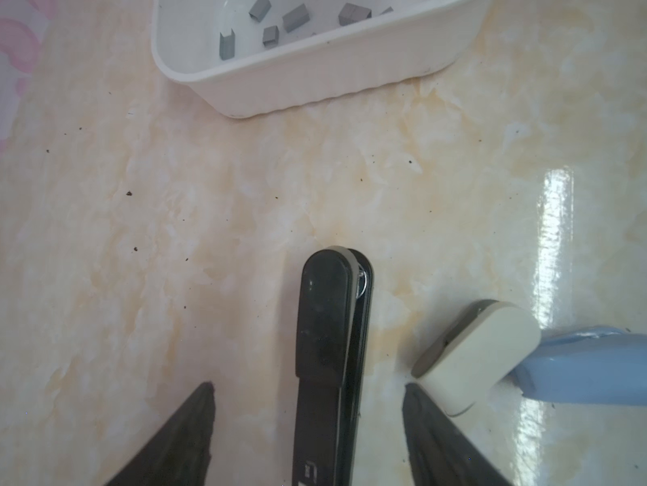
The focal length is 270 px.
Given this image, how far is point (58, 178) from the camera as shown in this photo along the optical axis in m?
0.294

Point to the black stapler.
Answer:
(328, 336)

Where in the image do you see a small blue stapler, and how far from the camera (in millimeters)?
(601,369), 131 millimeters

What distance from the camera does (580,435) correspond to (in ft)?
0.506

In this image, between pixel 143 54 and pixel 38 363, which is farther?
pixel 143 54

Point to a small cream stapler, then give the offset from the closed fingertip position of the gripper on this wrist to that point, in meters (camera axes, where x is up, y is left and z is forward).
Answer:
(474, 357), offset (-0.003, -0.082, 0.046)

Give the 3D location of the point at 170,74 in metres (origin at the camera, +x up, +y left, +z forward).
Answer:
(0.111, 0.108, 0.184)

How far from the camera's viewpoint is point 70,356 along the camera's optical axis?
24.6cm

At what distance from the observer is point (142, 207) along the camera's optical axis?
255mm

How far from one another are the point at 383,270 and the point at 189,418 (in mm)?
144

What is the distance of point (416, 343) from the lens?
18.0 cm

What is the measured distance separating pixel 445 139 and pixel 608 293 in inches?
4.90

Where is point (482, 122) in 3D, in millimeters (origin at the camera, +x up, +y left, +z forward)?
(77, -108, 193)

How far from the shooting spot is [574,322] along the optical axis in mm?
163

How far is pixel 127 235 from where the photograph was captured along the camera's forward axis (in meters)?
0.254

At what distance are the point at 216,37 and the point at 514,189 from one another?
284 mm

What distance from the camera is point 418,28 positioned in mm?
159

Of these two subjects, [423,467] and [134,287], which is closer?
[423,467]

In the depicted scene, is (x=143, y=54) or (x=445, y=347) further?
(x=143, y=54)

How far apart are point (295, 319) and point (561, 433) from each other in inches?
6.39

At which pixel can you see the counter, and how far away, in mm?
(180, 211), 243 mm
